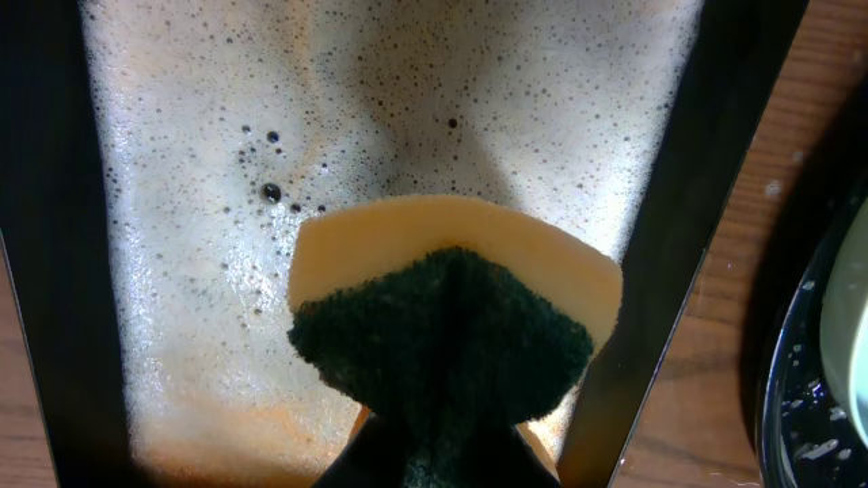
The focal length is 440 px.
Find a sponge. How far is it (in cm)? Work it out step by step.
Pixel: (456, 300)
Endpoints: (368, 206), (547, 412)
Apparent span = √((547 − 368)² + (412 − 206)²) = 273 px
True span ≈ 4.5 cm
Distance from the camera = focal length × true span ÷ apparent span = 440 × 4.5 ÷ 273 = 7.3 cm
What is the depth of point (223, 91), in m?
0.134
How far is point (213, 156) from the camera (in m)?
0.141
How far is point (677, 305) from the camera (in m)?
0.127
